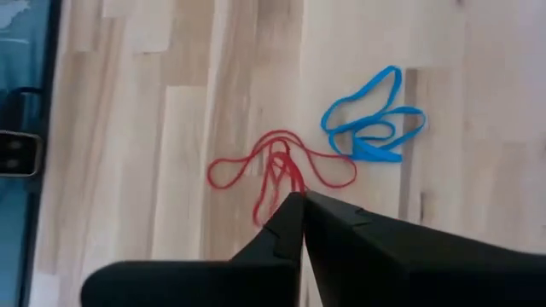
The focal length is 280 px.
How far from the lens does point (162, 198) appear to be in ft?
0.87

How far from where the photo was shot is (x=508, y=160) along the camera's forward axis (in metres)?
0.21

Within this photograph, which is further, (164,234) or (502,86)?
(164,234)

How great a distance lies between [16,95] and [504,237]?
0.49 metres

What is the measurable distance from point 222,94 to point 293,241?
21.7 cm

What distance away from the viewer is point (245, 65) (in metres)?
0.26

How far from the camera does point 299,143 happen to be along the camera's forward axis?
9.55 inches

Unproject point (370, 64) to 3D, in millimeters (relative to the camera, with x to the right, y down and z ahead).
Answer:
(82, -78, 234)

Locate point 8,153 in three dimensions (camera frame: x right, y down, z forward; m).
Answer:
(-0.259, -0.002, 0.267)

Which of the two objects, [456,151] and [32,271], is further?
[32,271]

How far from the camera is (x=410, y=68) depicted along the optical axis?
22.8 centimetres

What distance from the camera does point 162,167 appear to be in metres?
0.27

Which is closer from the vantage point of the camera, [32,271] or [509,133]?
[509,133]

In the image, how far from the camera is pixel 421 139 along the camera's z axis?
222 mm

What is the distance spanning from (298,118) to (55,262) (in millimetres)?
293

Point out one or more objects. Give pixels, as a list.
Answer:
- red rubber bands [277,170]

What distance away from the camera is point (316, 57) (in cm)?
24.5

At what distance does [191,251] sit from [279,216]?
205 mm
